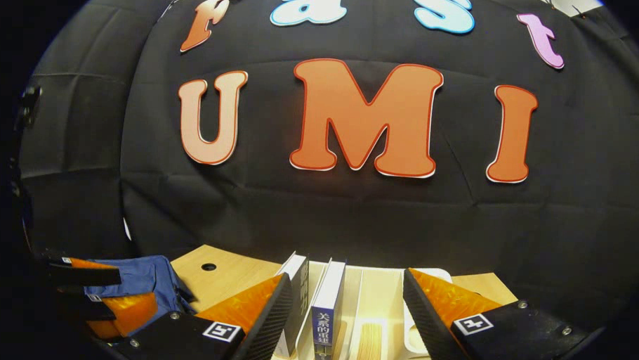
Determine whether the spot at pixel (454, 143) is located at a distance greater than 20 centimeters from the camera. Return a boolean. True
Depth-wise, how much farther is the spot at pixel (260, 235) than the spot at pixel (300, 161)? 13.9 centimeters
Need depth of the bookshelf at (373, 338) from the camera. 37.2 centimeters
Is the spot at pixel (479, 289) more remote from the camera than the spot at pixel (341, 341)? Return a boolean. True
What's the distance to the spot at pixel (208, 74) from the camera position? 54.3 centimeters
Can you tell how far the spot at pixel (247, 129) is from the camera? 55.3 centimeters
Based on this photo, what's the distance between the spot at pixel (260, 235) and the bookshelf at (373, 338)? 47.3 centimeters
